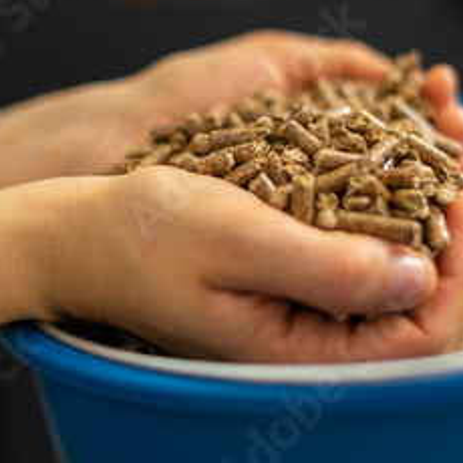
(1) What's the camera depth reading for the point at (73, 272)? Report lengths in centimeters.
Solution: 53.3
(2) does the point at (228, 304) sit closer to the lens than the point at (437, 93) does
Yes or no?
Solution: yes
(3) Measure how far the point at (371, 341) and the pile of wood pellets at pixel (329, 153) are from each other. Report lengths in centimeters.
Solution: 8.2
(4) Camera-to-pile of wood pellets at pixel (329, 153) range? Report lengths in centimeters.
Solution: 56.3
(5) In this picture, how far from the camera is the point at (371, 341)? Report lengths in centimeters.
Solution: 51.2
